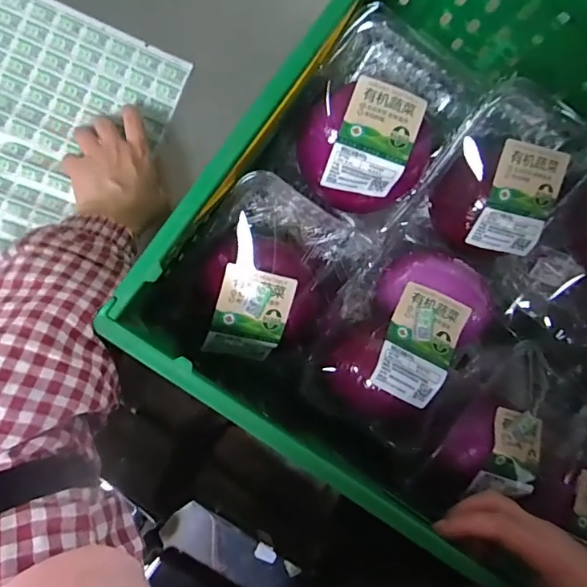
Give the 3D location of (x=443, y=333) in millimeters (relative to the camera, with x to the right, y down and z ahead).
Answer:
(118, 31, 382)

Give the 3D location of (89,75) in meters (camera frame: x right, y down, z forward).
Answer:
(-0.214, -0.229, 0.510)

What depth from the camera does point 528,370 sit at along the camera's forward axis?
43.2 centimetres

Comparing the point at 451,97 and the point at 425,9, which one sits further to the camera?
the point at 425,9

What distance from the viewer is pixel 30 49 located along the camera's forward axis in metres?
0.502

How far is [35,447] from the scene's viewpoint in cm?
24.2

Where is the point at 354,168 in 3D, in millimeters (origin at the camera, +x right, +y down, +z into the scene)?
(46, -95, 367)

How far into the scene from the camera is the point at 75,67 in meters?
0.508

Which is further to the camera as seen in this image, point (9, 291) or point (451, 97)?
point (451, 97)

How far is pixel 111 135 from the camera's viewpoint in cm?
45.4

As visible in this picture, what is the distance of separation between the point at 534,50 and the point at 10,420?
48.4 centimetres

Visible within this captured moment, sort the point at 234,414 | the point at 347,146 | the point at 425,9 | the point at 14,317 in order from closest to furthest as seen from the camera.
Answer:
the point at 14,317 → the point at 234,414 → the point at 347,146 → the point at 425,9

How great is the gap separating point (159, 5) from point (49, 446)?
1.983 ft

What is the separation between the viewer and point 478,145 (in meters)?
0.432

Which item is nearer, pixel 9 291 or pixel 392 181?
pixel 9 291

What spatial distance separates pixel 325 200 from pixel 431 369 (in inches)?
6.55

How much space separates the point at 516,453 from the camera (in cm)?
39.4

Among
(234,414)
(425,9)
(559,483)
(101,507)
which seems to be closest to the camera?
(101,507)

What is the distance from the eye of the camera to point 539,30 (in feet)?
1.325

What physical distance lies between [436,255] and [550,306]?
193 millimetres

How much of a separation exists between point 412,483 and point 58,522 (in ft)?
0.976

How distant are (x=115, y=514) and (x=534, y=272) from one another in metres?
0.436

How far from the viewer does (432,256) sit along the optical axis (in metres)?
0.399
